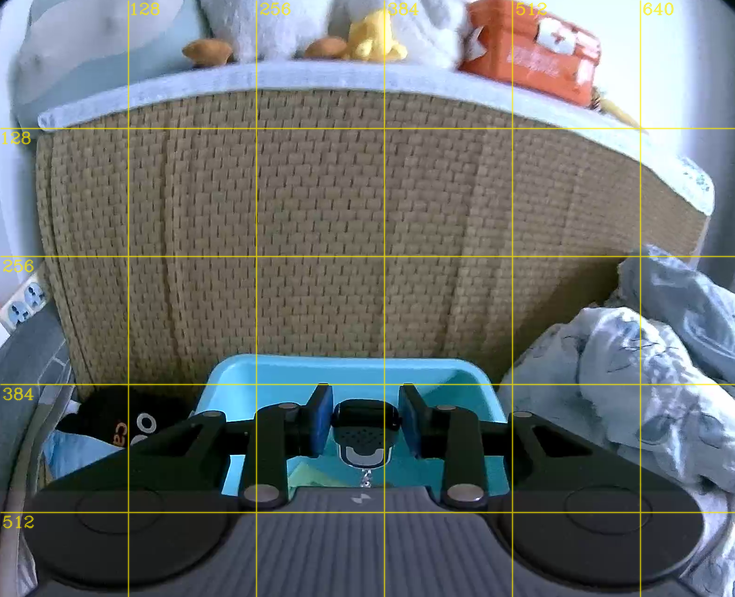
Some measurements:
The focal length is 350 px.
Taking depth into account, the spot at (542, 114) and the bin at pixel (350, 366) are 0.360 m apart.
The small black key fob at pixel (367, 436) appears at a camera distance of 0.129 m.
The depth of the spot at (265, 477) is 0.064 m.
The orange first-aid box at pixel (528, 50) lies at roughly 0.326 m from the camera.
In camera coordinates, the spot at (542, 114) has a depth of 0.335 m.
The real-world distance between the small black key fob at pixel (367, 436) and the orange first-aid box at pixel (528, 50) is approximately 0.466 m.
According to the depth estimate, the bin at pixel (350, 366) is 0.323 m from the camera.
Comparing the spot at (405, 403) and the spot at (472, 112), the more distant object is the spot at (472, 112).
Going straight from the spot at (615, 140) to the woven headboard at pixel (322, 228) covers 0.423 m.
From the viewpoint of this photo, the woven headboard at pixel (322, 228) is 0.364 m away.
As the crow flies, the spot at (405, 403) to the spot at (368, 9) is 0.421 m.
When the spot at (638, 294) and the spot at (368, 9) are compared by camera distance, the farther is the spot at (638, 294).
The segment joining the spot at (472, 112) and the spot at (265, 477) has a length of 0.381 m.
